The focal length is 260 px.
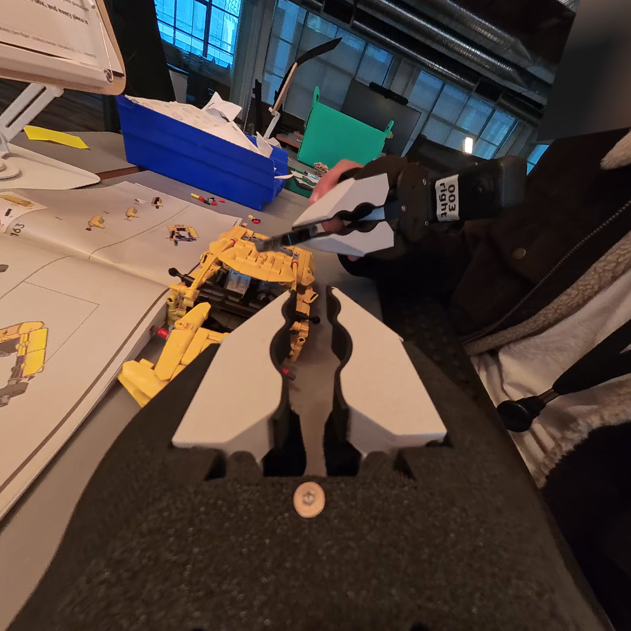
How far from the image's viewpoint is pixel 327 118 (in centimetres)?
124.7

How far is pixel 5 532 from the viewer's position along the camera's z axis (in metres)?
0.11

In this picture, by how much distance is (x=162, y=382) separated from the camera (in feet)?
0.52

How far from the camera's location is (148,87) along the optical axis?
1.14 metres

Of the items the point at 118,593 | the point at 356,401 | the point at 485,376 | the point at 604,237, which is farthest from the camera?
the point at 485,376

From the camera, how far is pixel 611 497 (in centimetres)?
20.4

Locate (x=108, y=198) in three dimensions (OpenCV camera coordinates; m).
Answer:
(-0.284, -0.160, 0.363)

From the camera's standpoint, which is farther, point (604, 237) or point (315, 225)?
point (604, 237)

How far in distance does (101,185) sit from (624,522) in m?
0.68

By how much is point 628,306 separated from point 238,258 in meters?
0.36

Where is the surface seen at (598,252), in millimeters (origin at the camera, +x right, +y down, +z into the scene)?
(273, -60, 255)

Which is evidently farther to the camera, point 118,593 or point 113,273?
point 113,273

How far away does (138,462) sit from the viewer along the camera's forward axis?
5.9 centimetres

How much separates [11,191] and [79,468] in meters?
0.29

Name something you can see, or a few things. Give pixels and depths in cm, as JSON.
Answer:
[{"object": "yellow car model", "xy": [239, 283], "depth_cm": 27.1}, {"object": "green bin", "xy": [338, 140], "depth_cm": 128.1}, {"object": "open instruction booklet", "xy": [85, 290], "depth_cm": 20.1}, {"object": "slim black beam", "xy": [283, 239], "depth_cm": 19.2}, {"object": "blue bin", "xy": [198, 157], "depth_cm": 49.3}]

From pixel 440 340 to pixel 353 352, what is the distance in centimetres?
28.5

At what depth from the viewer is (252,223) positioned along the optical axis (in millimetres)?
487

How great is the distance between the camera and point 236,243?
0.25 m
